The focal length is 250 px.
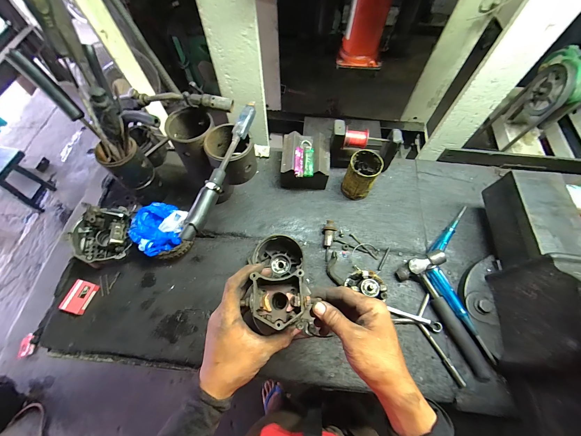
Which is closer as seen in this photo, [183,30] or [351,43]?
[351,43]

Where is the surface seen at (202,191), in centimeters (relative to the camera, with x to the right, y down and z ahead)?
(-14.0, -4.2, 39.9)

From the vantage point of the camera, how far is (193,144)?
46.7 centimetres

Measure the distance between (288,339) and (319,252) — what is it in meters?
0.299

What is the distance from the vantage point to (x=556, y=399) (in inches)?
15.70

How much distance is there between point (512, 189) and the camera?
53.0cm

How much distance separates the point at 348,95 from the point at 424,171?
166.4 cm

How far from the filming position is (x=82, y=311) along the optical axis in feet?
1.798

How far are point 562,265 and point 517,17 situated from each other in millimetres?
496

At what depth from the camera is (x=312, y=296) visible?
33.0cm

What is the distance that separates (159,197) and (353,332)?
0.597 metres

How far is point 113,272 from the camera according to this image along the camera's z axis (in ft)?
1.931

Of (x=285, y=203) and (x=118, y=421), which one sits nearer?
(x=285, y=203)

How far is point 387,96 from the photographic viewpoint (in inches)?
76.50

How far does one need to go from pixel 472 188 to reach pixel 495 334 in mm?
387

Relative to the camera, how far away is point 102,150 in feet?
1.724

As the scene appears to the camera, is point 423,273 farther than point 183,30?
No

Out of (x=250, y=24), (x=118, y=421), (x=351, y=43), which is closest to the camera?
(x=250, y=24)

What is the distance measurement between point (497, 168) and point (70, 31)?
102.0 centimetres

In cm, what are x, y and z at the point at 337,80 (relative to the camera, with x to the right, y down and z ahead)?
(39.3, -115.2, 209.7)

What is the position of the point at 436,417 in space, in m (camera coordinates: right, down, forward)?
(0.153, 0.208, 0.262)

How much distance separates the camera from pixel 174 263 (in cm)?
60.4

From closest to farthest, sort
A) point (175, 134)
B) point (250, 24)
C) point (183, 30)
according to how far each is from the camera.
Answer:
point (175, 134) → point (250, 24) → point (183, 30)
